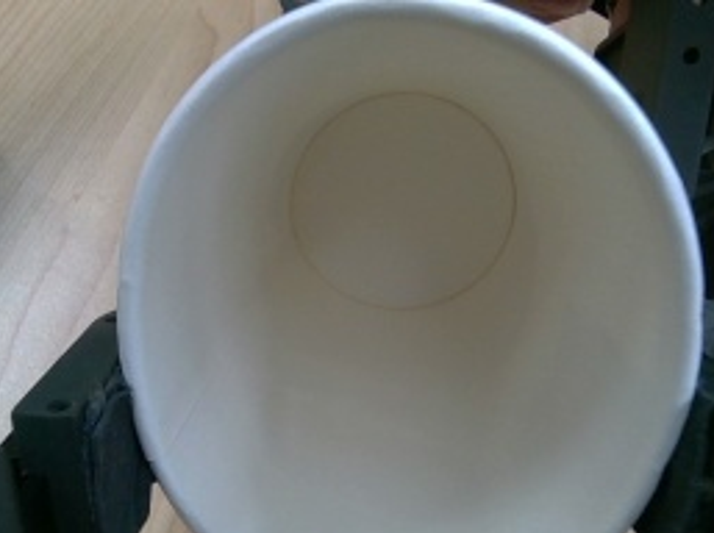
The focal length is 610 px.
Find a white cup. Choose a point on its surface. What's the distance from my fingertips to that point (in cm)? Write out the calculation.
Where the fingertips would meet: at (359, 344), depth ≈ 11.2 cm
White cup: at (415, 276), depth ≈ 12.1 cm
Forward = object depth - fingertip depth = 12.1 - 11.2 = 0.9 cm
Right of the fingertips ≈ 1.2 cm
Down from the fingertips ≈ -1.3 cm
Straight-line distance = √(forward² + right² + down²) = √(0.9² + 1.2² + (-1.3)²) = 2.0 cm
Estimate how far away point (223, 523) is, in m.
0.08
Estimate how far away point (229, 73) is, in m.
0.06
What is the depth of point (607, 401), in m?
0.08
